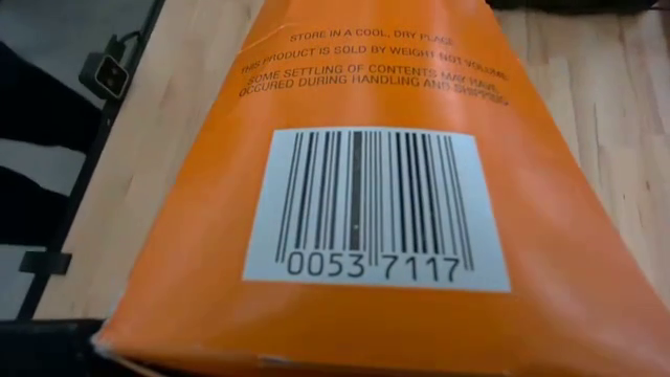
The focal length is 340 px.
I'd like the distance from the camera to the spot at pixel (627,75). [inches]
17 in

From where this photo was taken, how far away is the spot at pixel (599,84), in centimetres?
42 cm

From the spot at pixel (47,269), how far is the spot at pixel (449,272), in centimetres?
49 cm

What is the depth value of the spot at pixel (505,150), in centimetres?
7 cm

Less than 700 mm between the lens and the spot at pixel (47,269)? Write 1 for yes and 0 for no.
1

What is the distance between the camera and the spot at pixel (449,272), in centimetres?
5 cm

